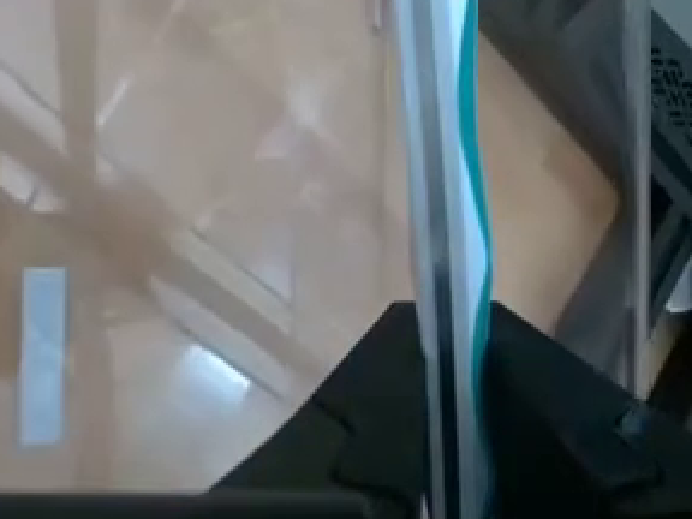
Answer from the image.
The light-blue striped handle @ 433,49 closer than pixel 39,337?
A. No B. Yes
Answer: B. Yes
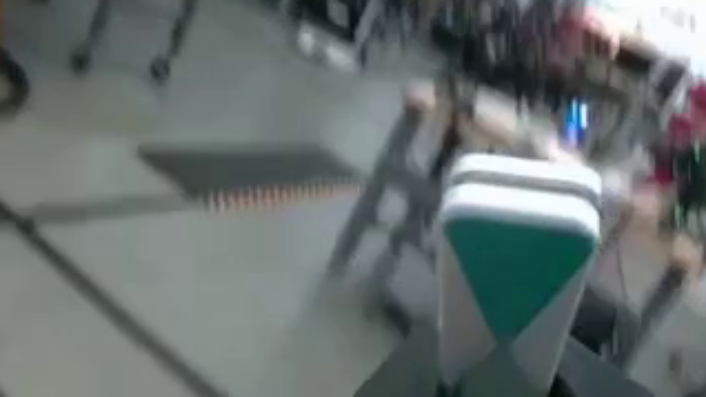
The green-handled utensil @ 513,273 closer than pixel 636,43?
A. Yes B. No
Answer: A. Yes
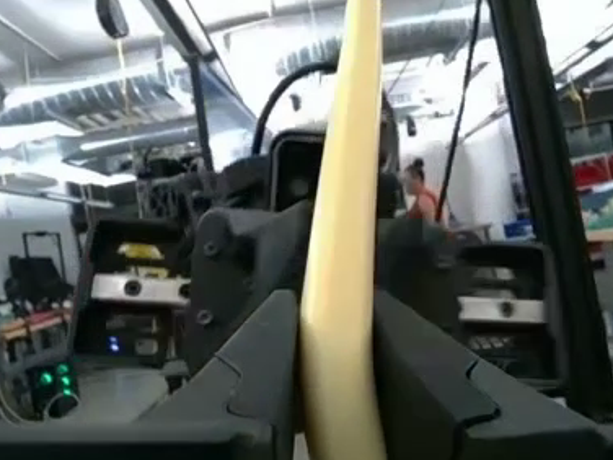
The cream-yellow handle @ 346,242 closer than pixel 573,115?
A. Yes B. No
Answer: A. Yes
